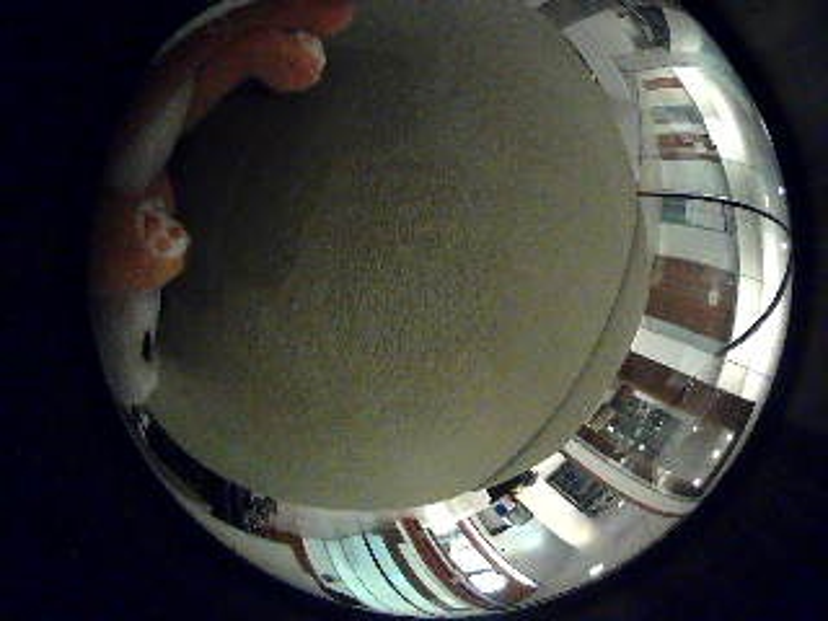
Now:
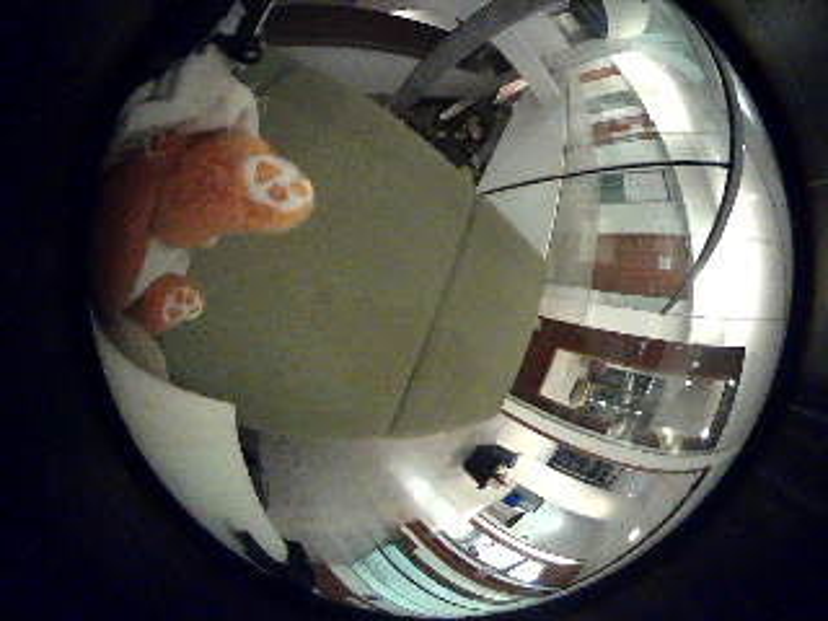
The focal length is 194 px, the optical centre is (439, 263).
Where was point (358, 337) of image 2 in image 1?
[492, 406]
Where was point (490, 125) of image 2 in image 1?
hidden
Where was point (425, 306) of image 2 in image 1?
[572, 345]
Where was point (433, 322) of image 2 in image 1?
[567, 363]
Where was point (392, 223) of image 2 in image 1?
[586, 211]
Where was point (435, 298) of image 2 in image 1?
[582, 333]
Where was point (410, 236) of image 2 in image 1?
[594, 239]
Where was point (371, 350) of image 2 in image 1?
[498, 416]
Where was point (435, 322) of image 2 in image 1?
[569, 363]
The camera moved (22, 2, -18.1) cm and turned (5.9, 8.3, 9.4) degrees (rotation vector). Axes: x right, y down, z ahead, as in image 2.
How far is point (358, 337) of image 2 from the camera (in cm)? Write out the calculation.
In image 1: (492, 406)
Lens distortion: too large to triangulate
Estimated depth ~ 35.2 cm
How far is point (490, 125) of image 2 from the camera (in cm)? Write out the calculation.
In image 1: hidden, so can't triangulate
Estimated depth ~ 498.9 cm
